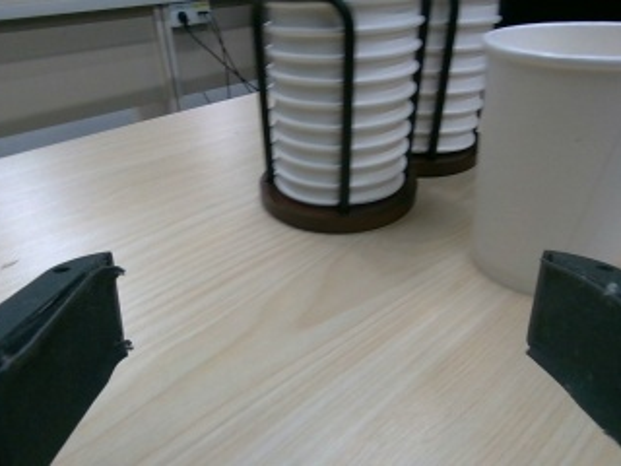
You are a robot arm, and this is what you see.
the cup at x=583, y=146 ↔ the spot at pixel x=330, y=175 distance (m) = 0.122
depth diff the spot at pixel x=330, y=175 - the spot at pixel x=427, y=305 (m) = 0.045
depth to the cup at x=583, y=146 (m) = 0.161
